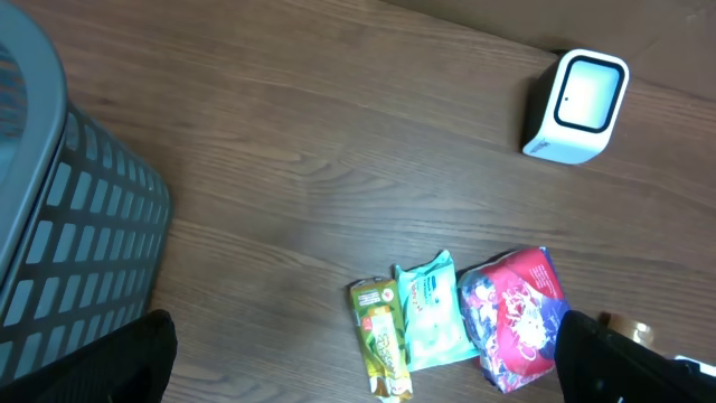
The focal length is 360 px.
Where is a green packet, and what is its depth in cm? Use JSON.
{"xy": [374, 291], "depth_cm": 42.2}
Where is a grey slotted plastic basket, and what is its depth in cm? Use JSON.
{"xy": [85, 212], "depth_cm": 25.3}
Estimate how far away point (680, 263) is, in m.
0.498
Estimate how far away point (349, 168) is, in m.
0.483
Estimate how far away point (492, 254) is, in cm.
48.0
